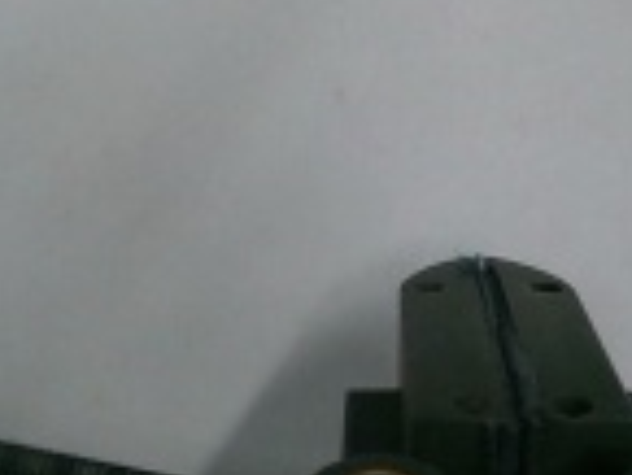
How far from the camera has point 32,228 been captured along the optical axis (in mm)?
113

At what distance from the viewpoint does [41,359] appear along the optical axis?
107 mm

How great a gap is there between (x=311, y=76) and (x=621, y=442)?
0.07m

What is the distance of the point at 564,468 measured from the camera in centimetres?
7.1

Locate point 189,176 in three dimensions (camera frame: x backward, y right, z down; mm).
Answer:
(-118, -15, -7)

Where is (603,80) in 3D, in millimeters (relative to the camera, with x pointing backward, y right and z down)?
(-129, 40, -22)

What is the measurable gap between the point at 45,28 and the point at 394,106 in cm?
4.5

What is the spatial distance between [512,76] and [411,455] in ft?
0.23

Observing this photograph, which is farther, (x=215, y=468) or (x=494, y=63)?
(x=494, y=63)

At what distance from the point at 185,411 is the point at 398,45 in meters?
0.06

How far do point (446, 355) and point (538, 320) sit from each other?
0.01 m

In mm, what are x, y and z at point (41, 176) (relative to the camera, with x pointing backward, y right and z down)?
(-116, -32, -7)

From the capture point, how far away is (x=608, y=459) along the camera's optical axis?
71 mm

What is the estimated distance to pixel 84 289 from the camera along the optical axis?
0.11m

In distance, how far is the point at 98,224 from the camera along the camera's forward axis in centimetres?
11.4

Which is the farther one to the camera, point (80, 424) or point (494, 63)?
point (494, 63)

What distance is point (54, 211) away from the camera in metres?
0.11

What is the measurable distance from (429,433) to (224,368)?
0.134ft

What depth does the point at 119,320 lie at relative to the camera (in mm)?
110

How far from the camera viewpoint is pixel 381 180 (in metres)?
0.12
